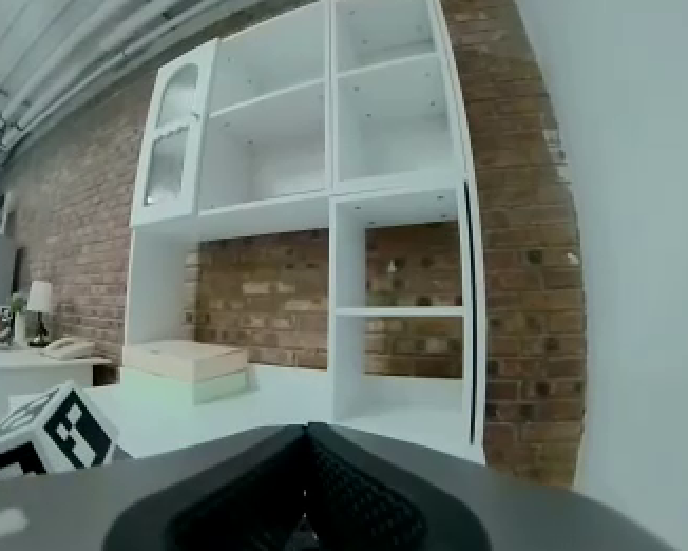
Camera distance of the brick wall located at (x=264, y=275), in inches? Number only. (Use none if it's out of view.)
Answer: 43.0
